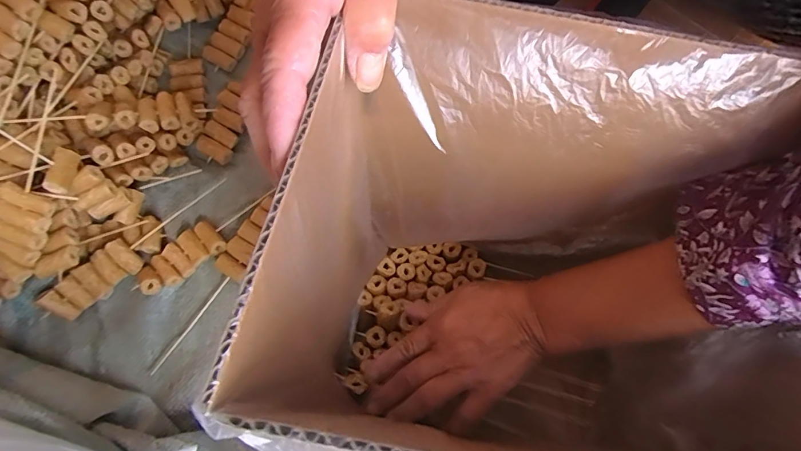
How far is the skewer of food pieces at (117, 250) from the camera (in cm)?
47.7
